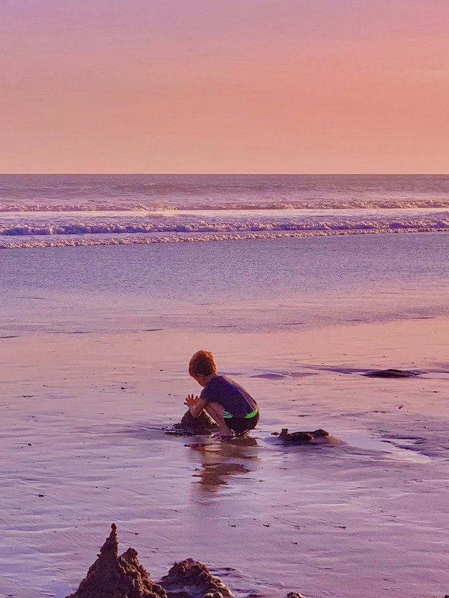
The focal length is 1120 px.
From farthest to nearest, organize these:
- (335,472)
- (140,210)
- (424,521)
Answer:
(140,210) > (335,472) > (424,521)

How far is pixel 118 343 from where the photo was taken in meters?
14.2

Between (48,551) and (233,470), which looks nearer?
(48,551)

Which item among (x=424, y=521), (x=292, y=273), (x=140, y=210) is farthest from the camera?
(x=140, y=210)

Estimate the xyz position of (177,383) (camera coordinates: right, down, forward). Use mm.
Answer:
(-485, 859, 11457)

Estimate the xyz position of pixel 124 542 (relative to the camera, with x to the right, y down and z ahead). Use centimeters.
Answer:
(-56, 136, 623)

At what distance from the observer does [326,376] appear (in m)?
11.9

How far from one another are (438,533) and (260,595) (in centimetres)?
145

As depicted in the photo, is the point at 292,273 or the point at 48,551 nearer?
the point at 48,551

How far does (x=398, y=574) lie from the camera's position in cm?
574

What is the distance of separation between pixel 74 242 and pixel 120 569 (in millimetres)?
31157

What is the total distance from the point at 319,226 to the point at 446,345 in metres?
29.9

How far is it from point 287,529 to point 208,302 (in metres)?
12.5

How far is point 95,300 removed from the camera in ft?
63.0

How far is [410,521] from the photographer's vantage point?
669cm

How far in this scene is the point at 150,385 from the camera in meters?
11.3

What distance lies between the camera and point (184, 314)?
1720 centimetres

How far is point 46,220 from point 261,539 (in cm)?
3782

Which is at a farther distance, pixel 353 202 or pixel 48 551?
pixel 353 202

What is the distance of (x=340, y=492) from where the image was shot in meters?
7.39

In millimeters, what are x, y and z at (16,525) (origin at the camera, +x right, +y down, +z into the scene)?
(-1213, 1320, 6523)

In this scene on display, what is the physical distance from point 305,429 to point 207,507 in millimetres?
2452

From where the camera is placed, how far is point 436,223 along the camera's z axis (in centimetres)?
4653
